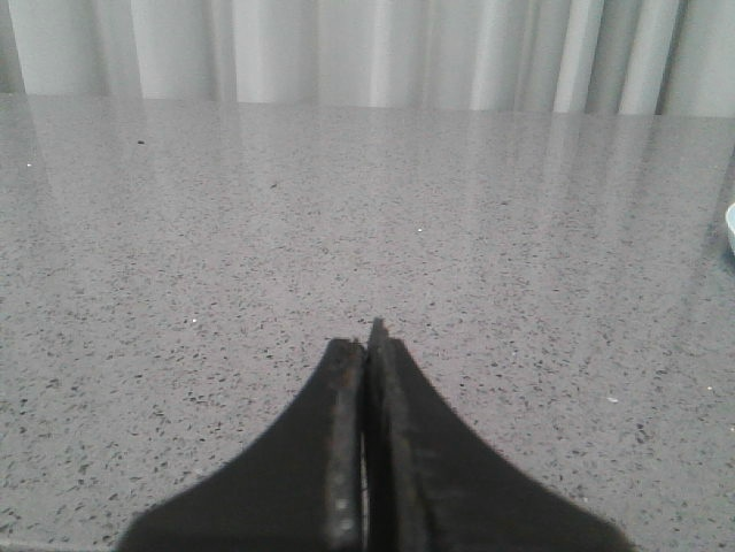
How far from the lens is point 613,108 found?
2.434ft

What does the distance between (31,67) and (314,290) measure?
2.088 feet

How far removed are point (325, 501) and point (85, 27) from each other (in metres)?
0.812

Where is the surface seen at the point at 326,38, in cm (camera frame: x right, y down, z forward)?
(-5.3, -26.9, 71.9)

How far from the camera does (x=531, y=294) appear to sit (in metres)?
0.303

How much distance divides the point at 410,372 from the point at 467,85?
0.680 meters

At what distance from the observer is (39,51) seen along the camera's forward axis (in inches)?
28.32

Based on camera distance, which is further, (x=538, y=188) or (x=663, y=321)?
(x=538, y=188)

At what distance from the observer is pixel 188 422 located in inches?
8.36

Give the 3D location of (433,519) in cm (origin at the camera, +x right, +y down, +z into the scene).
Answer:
(0.7, 2.9, 6.1)

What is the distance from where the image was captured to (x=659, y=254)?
0.352 m

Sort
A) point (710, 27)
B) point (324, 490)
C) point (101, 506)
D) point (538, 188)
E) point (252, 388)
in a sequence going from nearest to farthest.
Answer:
point (324, 490) → point (101, 506) → point (252, 388) → point (538, 188) → point (710, 27)

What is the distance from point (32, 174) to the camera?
1.514 ft

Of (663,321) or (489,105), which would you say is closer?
(663,321)

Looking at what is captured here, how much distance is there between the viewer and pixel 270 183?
17.95 inches

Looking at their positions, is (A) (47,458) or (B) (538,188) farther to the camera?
(B) (538,188)

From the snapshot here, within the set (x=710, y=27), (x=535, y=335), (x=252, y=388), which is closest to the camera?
(x=252, y=388)

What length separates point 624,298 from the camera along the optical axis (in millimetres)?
303

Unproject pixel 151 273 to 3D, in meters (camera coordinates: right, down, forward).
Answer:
(-0.121, 0.013, 0.316)

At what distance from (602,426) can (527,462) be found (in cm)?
3.8

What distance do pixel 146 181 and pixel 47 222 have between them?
0.300 feet

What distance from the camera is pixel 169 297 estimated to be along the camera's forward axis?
293 mm

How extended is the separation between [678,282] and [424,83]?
495 mm
